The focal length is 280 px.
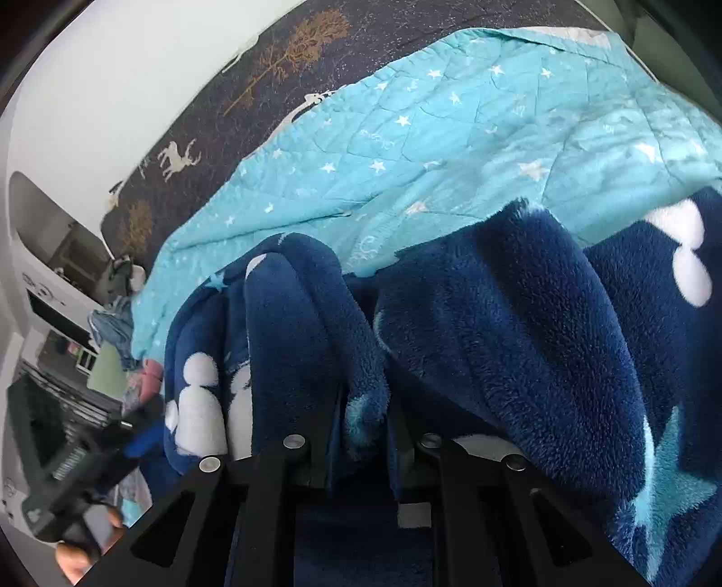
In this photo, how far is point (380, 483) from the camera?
90 mm

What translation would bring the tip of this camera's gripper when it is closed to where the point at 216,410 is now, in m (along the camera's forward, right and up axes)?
(0.028, -0.098, -0.025)

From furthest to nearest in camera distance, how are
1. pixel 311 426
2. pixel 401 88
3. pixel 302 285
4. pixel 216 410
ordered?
pixel 401 88 > pixel 216 410 > pixel 302 285 > pixel 311 426

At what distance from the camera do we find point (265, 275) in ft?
0.470

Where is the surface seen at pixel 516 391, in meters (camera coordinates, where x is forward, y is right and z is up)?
(0.065, 0.041, -0.020)

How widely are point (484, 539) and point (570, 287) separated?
2.59 inches

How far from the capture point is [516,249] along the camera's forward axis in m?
0.071

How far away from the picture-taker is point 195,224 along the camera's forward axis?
59.7cm

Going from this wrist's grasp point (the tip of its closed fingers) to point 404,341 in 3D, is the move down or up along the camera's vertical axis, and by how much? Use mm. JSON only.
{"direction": "up", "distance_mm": 28}

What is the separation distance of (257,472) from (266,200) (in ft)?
1.549

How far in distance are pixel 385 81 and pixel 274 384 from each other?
504 millimetres

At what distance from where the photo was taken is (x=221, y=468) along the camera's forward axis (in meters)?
0.062

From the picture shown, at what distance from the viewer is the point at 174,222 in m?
0.728

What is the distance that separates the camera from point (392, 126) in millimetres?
344

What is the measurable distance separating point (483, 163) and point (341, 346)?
181 millimetres

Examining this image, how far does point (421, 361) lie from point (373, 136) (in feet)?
1.288

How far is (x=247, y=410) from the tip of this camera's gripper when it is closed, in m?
0.080

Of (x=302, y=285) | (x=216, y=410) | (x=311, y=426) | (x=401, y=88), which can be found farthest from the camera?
(x=401, y=88)

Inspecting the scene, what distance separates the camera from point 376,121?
35.4 centimetres

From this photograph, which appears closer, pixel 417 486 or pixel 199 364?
pixel 417 486

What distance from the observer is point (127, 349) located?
77.9 cm

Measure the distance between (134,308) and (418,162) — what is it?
1.045 meters

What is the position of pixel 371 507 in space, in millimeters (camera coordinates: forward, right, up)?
(87, 3, -72)

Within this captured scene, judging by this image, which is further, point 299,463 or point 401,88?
point 401,88

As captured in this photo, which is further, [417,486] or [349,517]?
[349,517]

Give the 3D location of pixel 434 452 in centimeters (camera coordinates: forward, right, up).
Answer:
(7.1, 2.0, -3.9)

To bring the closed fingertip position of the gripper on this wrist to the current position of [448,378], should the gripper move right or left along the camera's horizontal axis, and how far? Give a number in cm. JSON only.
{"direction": "right", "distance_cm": 2.4}
